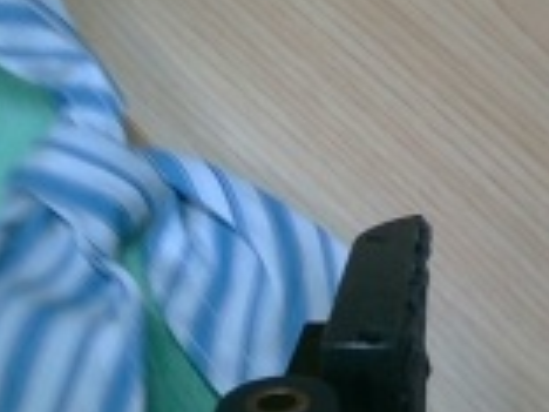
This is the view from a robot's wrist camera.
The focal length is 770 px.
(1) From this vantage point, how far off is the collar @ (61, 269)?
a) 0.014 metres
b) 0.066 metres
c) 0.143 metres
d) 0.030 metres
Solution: c)
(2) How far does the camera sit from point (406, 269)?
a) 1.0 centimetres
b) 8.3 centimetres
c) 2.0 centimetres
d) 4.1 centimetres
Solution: b)
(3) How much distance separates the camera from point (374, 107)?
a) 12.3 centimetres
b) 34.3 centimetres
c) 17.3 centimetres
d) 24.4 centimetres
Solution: c)
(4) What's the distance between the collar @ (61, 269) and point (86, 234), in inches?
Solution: 0.3 inches.
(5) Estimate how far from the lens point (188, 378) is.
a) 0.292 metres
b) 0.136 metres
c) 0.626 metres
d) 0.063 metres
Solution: b)
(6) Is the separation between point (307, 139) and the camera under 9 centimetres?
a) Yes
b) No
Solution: b)
